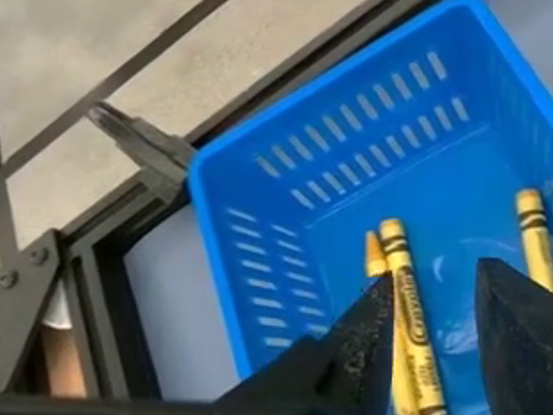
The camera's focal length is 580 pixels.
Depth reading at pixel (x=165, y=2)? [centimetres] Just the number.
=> 168.0
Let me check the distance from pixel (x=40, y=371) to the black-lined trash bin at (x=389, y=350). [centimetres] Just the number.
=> no black-lined trash bin in this image
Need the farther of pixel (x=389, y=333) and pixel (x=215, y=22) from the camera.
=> pixel (x=215, y=22)
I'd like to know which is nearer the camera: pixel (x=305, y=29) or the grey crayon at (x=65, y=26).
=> not found
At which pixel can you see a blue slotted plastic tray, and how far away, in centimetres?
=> (x=310, y=169), 22.0 cm
